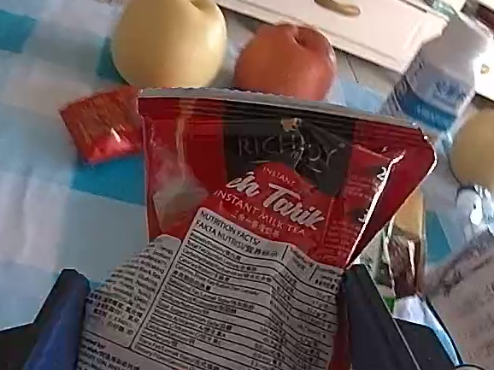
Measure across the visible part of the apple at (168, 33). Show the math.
True size: about 7.6 cm
Edge pixels: (113, 33), (226, 33)
Size in pixels = 226 - 113 = 113 px
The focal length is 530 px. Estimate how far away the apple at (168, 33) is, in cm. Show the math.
Depth = focal length * true size / size in pixels = 530 * 7.6 / 113 = 35.6 cm
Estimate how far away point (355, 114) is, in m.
0.131
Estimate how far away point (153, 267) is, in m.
0.109
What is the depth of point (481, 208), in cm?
38.9
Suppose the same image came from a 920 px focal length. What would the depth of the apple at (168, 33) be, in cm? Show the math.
Depth = focal length * true size / size in pixels = 920 * 7.6 / 113 = 61.9 cm
